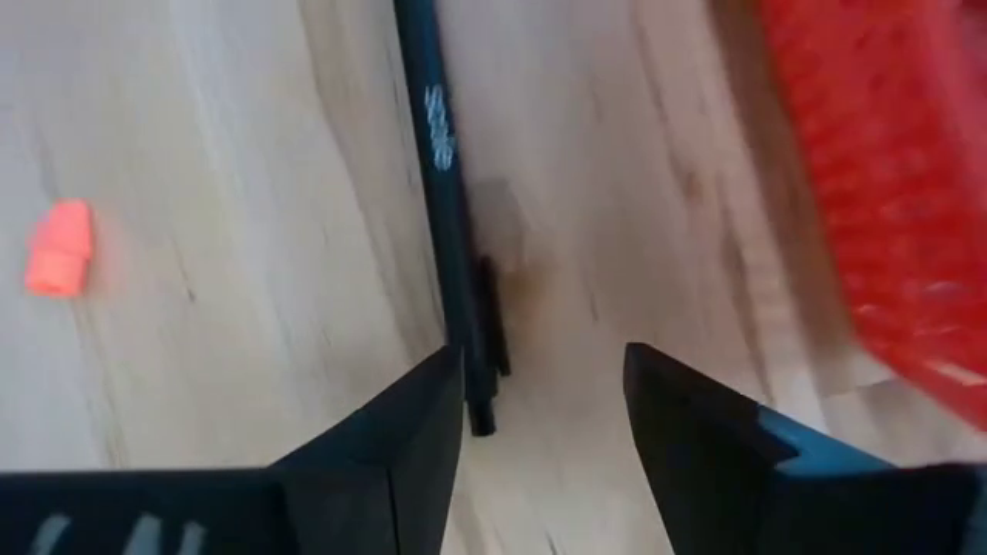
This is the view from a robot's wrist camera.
How far are the fingers' ends from the orange eraser at (x=60, y=248)? No need to be exact.
Answer:
~13 cm
